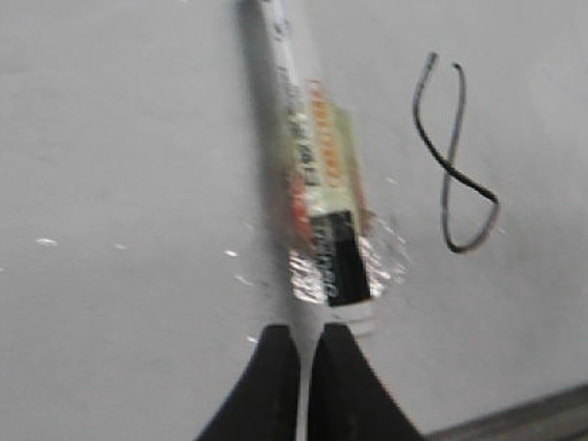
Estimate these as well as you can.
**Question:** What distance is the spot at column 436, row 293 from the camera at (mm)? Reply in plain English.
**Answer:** 275 mm from the camera.

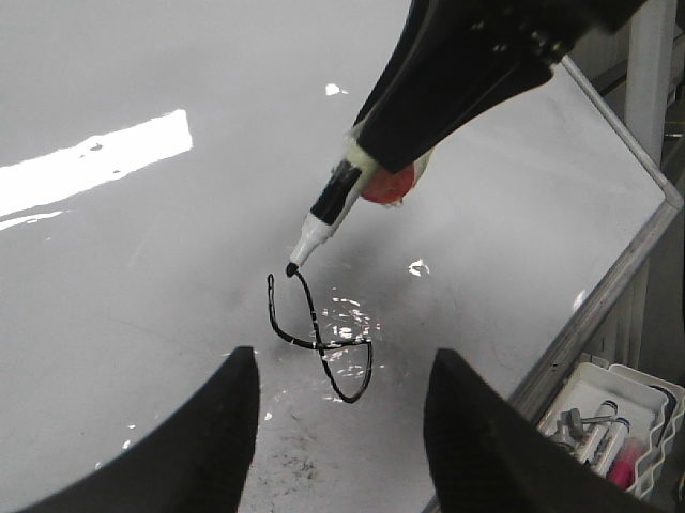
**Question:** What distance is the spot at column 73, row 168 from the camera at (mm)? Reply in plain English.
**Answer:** 255 mm from the camera.

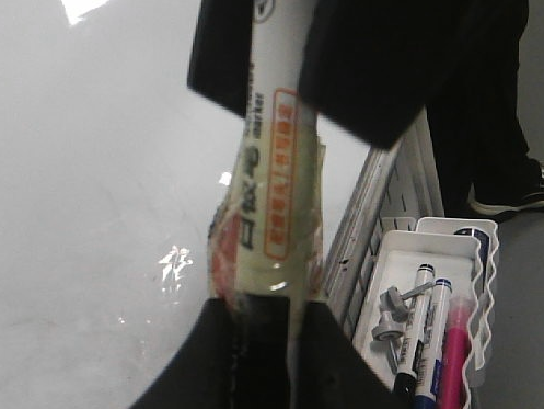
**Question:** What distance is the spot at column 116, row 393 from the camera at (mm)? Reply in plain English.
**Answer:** 204 mm from the camera.

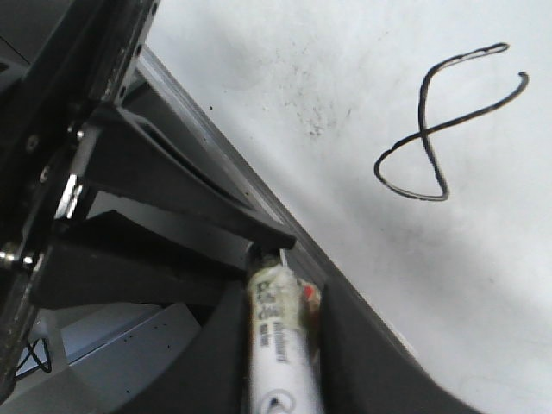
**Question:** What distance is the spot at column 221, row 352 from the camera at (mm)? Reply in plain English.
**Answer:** 78 mm from the camera.

